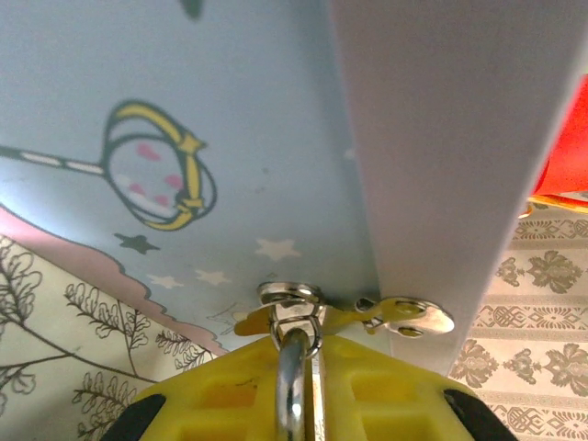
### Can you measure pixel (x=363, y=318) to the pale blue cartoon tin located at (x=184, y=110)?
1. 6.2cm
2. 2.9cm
1.

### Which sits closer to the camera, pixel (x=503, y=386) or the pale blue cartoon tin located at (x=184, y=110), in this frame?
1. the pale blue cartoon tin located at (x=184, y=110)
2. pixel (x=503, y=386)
1.

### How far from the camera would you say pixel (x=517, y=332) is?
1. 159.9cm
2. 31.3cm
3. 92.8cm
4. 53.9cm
4.

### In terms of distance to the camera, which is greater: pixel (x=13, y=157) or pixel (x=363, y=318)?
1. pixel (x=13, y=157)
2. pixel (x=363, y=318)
2.

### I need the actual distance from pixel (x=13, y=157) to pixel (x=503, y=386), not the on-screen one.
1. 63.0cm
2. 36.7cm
1.

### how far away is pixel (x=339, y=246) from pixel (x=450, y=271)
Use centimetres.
2.2cm

